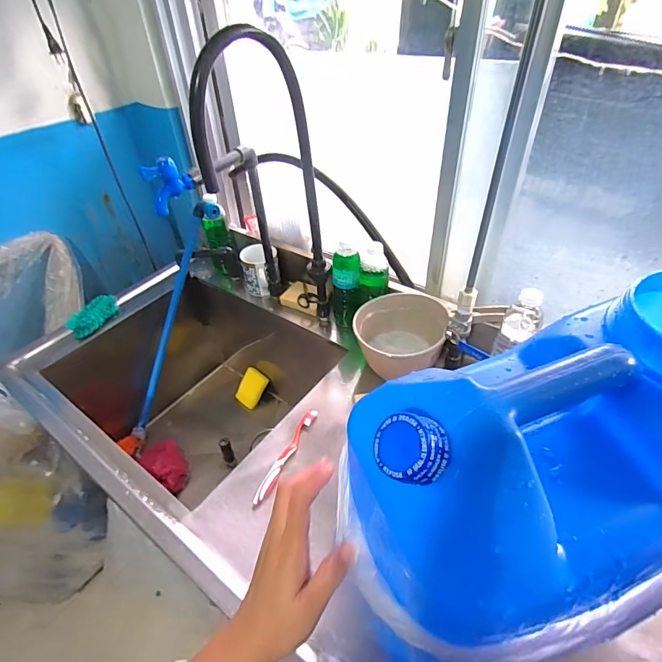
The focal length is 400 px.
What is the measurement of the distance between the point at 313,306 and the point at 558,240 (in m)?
0.503

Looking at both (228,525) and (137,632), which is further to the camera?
(137,632)

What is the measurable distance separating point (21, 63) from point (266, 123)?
530 millimetres

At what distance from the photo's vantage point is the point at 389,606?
11.26 inches

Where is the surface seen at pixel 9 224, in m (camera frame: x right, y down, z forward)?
(-0.815, -0.270, 1.025)

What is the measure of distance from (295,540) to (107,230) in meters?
1.106

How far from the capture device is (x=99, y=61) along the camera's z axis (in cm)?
97.0

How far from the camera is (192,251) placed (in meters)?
1.010

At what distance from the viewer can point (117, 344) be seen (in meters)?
1.004

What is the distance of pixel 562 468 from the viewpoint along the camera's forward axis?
267 mm

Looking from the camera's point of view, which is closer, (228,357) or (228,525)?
(228,525)

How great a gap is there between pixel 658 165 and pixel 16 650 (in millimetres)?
1947

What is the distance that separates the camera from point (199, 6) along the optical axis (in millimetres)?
944

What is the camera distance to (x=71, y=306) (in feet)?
3.487

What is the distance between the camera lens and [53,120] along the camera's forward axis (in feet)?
3.089

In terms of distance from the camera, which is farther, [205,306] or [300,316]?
[205,306]

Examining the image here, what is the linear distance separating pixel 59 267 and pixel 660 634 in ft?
4.377

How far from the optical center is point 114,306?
997mm

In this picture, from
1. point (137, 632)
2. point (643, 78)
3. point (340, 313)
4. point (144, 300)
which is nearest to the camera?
point (643, 78)

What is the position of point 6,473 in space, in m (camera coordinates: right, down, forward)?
(-0.762, 0.336, 0.951)

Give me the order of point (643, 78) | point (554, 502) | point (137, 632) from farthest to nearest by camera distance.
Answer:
point (137, 632)
point (643, 78)
point (554, 502)

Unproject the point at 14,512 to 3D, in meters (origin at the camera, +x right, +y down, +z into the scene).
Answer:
(-0.771, 0.440, 0.984)

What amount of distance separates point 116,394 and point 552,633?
1.053 meters
